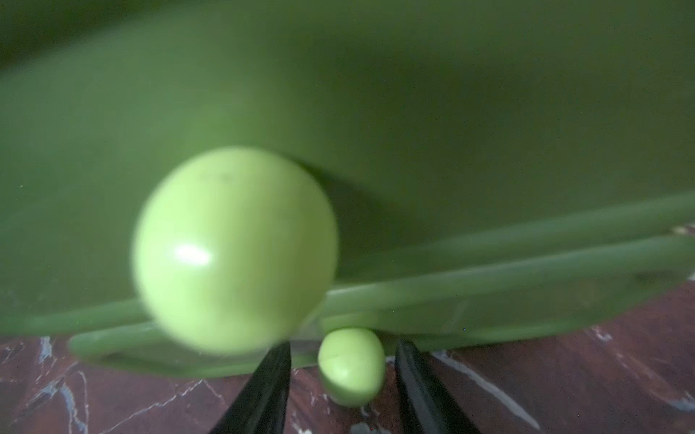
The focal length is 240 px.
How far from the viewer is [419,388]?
0.229 ft

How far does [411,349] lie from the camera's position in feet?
0.281

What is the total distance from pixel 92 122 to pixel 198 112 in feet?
0.056

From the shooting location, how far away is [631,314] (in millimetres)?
109

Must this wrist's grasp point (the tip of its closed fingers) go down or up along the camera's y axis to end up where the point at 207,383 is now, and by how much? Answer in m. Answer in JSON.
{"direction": "down", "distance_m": 0.038}

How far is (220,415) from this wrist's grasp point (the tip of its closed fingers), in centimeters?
8.4

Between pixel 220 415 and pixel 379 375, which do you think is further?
pixel 220 415

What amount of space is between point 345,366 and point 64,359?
0.712ft

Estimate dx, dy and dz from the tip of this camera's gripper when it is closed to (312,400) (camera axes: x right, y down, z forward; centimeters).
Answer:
(-1.5, 3.4, 2.4)

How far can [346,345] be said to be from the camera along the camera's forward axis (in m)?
0.082

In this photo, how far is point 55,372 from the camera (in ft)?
0.537

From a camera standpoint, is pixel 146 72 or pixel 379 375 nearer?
pixel 146 72

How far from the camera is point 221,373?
0.409 feet

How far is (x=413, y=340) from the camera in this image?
101 millimetres

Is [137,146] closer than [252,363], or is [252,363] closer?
[137,146]

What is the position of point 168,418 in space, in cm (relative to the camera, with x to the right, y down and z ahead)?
(-9.3, 10.3, 13.1)

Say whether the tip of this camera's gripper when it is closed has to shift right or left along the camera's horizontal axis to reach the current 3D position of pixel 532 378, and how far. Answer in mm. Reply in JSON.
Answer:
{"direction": "right", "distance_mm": 81}

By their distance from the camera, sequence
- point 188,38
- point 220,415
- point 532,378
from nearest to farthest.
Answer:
point 188,38 < point 532,378 < point 220,415

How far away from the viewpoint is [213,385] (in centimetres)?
13.5

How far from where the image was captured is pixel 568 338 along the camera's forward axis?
10.9cm

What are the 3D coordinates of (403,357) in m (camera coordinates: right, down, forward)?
(0.021, 0.046, 0.084)

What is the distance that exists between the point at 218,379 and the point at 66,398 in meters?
0.105

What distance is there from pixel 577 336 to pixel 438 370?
6.3 centimetres

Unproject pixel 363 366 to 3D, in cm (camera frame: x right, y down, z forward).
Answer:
(0.7, 4.7, 8.0)

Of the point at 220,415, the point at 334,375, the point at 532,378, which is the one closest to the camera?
the point at 334,375

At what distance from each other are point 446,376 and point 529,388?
3.2 centimetres

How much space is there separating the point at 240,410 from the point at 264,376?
0.48 inches
